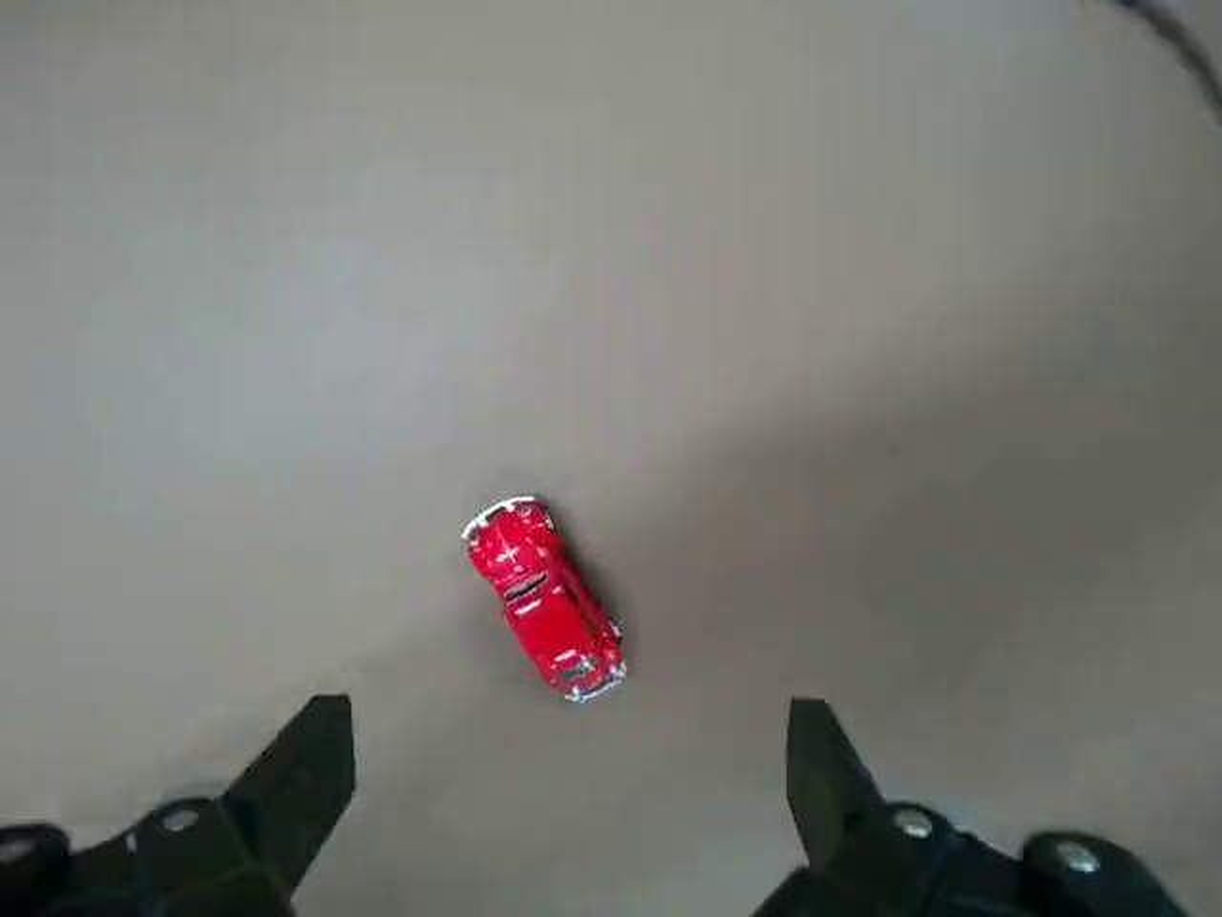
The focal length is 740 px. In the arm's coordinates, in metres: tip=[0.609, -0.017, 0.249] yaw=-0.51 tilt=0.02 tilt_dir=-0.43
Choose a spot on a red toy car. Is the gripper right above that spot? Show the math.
Red toy car: pixel (566, 631)
Where the gripper would land: (599, 504)
Gap right in the image ≈ -0.017 m
Gap up in the image ≈ -0.061 m
Image right, in the arm's axes = (cos(yaw), sin(yaw)) = (cos(-0.51), sin(-0.51)) = (0.873, -0.488)
Image up, in the arm's axes = (-sin(yaw), cos(yaw)) = (0.488, 0.873)
Move = gap right * image right + gap up * image up = -0.017 * (0.873, -0.488) + (-0.061) * (0.488, 0.873) = (-0.045, -0.045) m
Target = tip + move = (0.609, -0.017) + (-0.045, -0.045) = (0.564, -0.062) m
Length of the move = sqrt((-0.045)^2 + (-0.045)^2) = 0.064 m
Lined up (within 0.02 m)? 0.064 >= 0.02, so no
